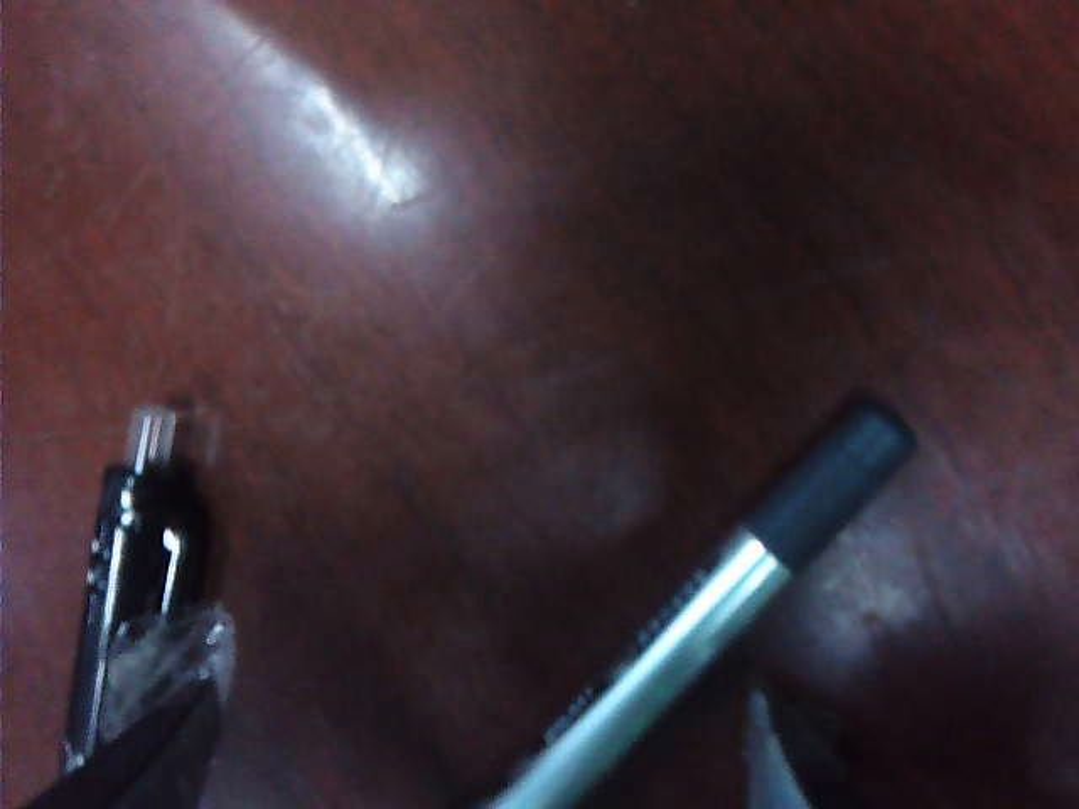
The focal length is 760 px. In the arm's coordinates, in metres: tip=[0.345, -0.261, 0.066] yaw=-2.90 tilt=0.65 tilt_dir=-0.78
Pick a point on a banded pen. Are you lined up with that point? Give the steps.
Banded pen: pixel (708, 624)
Where the gripper would land if it went straight down: (530, 675)
Gap right in the image ~ 0.027 m
Gap up in the image ~ 0.012 m
Image right, in the arm's axes = (cos(yaw), sin(yaw)) = (cos(-2.90), sin(-2.90)) = (-0.971, -0.239)
Image up, in the arm's axes = (-sin(yaw), cos(yaw)) = (0.239, -0.971)
Move = gap right * image right + gap up * image up = 0.027 * (-0.971, -0.239) + 0.012 * (0.239, -0.971) = (-0.023, -0.018) m
Target = tip + move = (0.345, -0.261) + (-0.023, -0.018) = (0.322, -0.279) m
Length of the move = sqrt((-0.023)**2 + (-0.018)**2) = 0.029 m
Lined up (within 0.02 m)? 0.029 >= 0.02, so no
